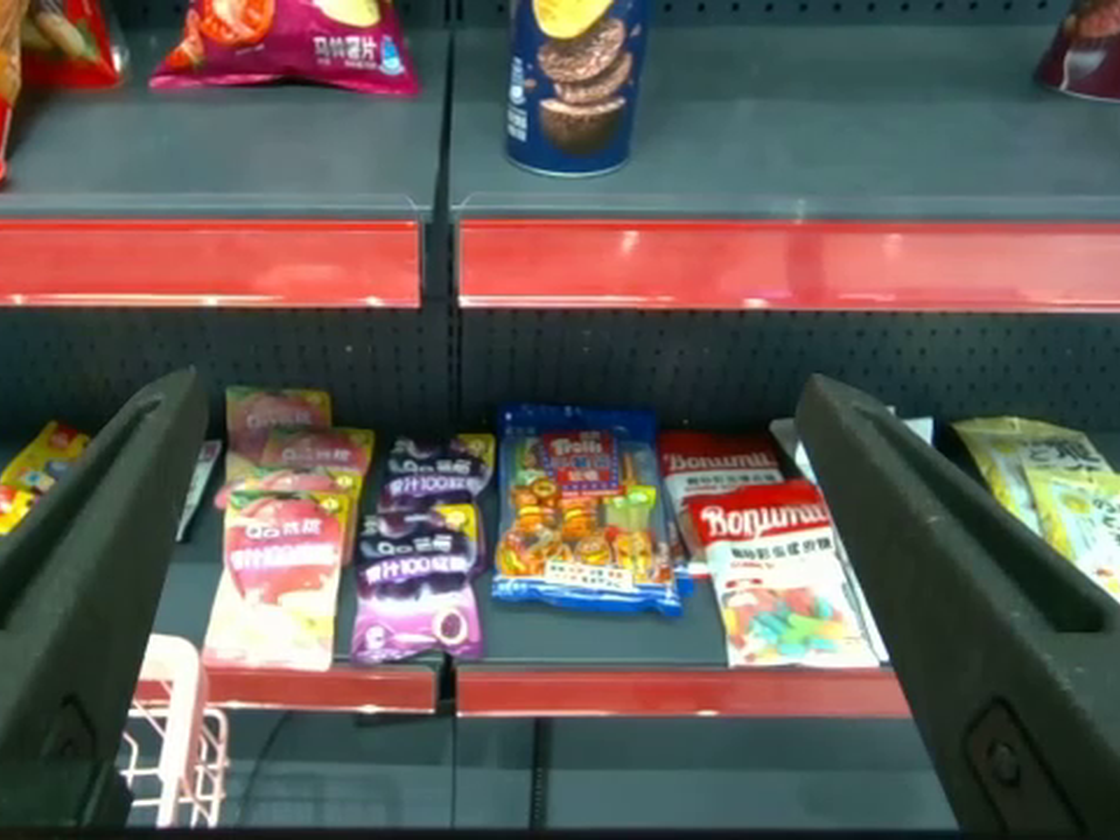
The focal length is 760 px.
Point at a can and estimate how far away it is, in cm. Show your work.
Location: (577, 36)
Opposite edges: (510, 84), (639, 90)
Size in the image = sqrt((639 - 510)^2 + (90 - 84)^2) = 129 px
Real size: about 6.1 cm
Depth = focal length * real size / size in the image = 760 * 6.1 / 129 = 35.9 cm
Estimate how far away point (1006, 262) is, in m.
0.345
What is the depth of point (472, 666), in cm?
62.6
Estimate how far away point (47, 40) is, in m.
0.472
